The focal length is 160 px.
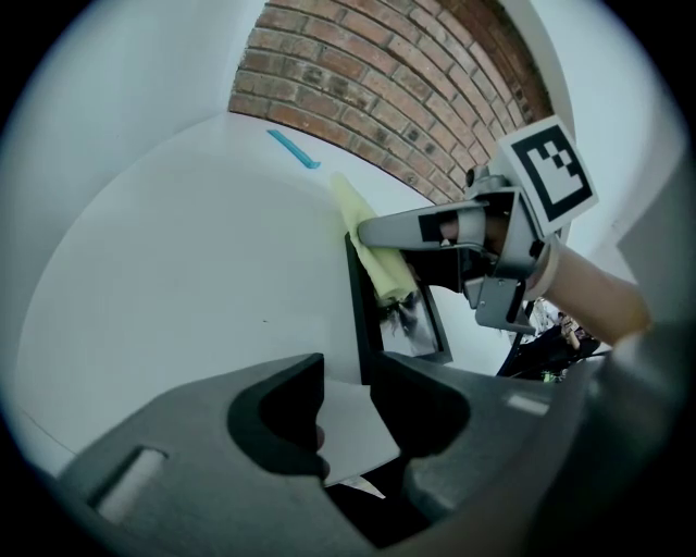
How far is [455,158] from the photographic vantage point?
1.464 feet

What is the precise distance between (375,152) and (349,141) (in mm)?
88

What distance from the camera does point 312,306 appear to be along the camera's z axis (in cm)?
12.6

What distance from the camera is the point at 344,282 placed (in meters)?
0.154

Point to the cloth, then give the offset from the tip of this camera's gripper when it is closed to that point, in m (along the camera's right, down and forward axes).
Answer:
(374, 261), offset (0.020, -0.067, 0.049)

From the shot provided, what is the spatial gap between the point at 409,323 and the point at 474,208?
0.383ft

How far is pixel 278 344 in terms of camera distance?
9.9cm

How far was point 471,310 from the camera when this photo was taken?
0.268 meters

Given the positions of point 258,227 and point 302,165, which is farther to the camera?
point 302,165

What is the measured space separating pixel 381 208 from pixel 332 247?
0.561 ft

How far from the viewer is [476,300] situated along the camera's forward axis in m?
0.119

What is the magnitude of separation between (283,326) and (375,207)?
0.829 feet

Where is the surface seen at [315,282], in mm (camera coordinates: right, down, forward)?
(-26, 6, 139)

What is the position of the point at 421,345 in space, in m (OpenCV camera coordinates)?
(0.074, 0.070, 0.147)

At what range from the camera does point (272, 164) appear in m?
0.205

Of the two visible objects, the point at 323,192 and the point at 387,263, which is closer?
the point at 387,263

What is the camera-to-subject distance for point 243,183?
6.20 inches

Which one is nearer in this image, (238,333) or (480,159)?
(238,333)
